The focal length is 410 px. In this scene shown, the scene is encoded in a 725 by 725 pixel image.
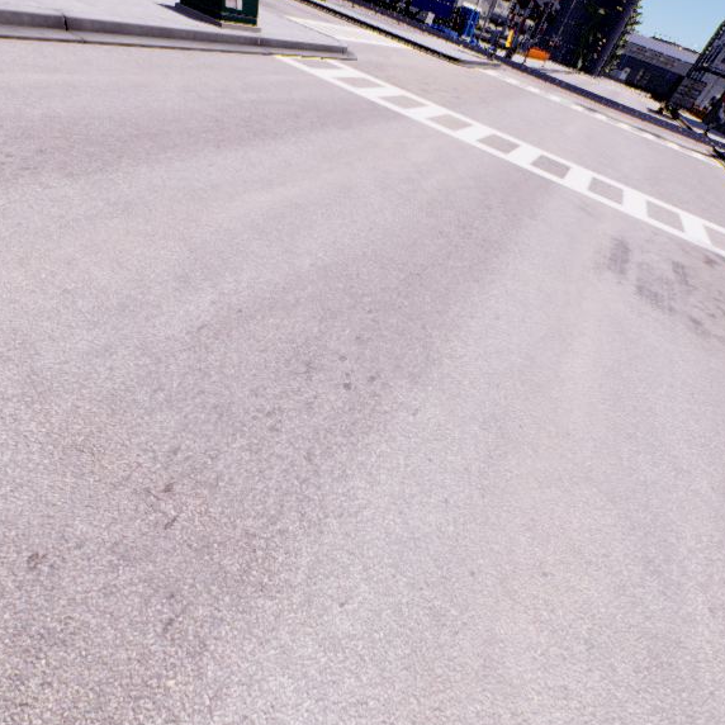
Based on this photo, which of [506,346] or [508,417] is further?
[506,346]

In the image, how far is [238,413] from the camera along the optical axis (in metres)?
2.43

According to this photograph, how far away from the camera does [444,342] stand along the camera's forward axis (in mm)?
3540

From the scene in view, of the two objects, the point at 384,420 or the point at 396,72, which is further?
the point at 396,72

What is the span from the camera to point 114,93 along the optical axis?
5704 mm

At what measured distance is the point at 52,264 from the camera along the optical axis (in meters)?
2.92

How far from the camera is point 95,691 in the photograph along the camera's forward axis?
141 cm

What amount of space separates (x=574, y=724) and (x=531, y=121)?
17573mm

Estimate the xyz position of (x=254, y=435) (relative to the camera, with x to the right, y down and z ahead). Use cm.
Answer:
(-63, 43, 235)

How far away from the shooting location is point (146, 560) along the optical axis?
1745 mm

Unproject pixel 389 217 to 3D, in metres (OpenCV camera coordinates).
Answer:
(0.34, -1.83, 5.19)

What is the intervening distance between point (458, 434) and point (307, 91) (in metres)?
8.94

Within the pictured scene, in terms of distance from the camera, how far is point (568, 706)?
1787mm

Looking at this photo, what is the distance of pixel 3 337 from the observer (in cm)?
236

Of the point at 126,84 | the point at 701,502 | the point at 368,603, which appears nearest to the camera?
the point at 368,603

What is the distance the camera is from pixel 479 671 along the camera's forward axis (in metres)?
1.79

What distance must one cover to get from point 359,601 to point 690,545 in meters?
2.29

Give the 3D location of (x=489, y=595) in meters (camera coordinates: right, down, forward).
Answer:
(0.65, 1.19, 2.05)

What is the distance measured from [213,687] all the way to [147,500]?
853mm

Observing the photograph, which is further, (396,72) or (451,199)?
(396,72)

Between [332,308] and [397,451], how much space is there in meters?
1.45

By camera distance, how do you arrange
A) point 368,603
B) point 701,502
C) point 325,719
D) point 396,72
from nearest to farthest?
point 325,719
point 368,603
point 701,502
point 396,72

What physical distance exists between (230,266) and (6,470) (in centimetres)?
216
